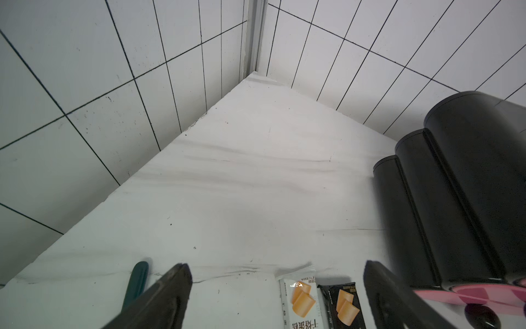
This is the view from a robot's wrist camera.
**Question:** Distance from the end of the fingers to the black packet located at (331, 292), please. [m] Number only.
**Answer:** 0.192

